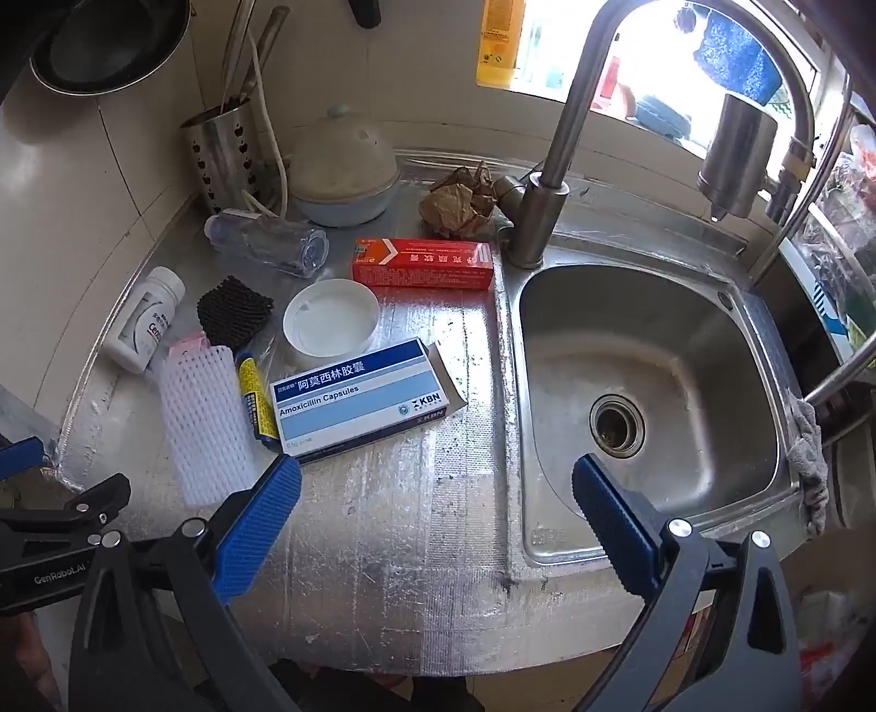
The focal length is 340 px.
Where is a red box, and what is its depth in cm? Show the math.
Pixel: (424, 263)
Edges: (352, 263), (492, 265)
Size in the image = √((492 − 352)² + (265 − 263)²) = 140 px
Real size ≈ 13.5 cm
Depth = focal length × real size ÷ size in the image = 340 × 13.5 ÷ 140 = 32.8 cm
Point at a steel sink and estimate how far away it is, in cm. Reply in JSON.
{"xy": [645, 411], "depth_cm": 48.4}
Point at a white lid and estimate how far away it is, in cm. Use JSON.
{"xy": [331, 321], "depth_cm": 30.5}
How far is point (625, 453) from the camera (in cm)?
45.4
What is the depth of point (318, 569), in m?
0.195
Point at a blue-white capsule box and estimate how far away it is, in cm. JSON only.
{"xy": [361, 400], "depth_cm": 24.1}
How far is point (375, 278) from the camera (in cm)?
32.4
